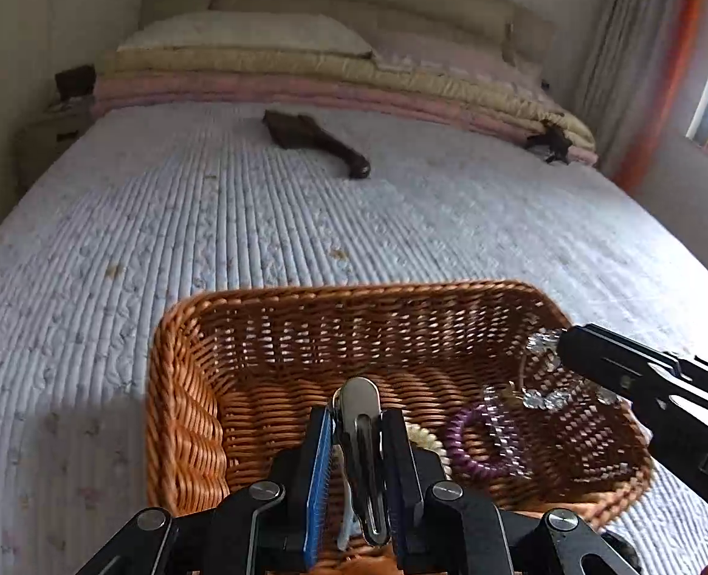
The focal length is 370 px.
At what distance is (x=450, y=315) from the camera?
0.873ft

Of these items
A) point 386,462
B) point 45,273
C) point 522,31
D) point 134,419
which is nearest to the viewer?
point 386,462

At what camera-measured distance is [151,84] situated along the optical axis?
2.425ft

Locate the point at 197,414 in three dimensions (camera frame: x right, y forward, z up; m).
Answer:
(-0.083, 0.178, -0.065)

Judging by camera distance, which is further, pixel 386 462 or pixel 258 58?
pixel 258 58

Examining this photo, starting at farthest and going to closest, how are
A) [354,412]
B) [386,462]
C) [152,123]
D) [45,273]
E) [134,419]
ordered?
1. [152,123]
2. [45,273]
3. [134,419]
4. [354,412]
5. [386,462]

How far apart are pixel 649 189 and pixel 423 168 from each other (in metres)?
1.629

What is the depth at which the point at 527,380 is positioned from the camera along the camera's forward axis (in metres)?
0.271

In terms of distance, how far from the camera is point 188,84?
77.5cm

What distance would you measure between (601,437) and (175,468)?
26.2cm

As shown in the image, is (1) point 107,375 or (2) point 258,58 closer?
(1) point 107,375

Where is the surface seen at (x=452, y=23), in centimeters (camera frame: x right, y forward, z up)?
(42.5, 132.7, 118.7)

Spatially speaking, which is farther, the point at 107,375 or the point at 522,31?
the point at 522,31

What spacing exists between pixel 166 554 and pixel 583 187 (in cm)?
119.7

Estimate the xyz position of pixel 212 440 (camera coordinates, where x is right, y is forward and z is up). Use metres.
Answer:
(-0.079, 0.184, -0.083)

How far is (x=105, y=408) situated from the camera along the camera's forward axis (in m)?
0.200

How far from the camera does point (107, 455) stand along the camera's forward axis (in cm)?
17.6

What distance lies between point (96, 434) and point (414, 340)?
0.228m

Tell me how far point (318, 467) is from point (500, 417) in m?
0.176

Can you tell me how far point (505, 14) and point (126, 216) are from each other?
6.034 ft

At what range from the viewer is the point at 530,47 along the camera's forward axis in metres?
1.452

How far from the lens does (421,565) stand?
6.2 centimetres

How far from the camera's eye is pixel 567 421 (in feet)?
0.761
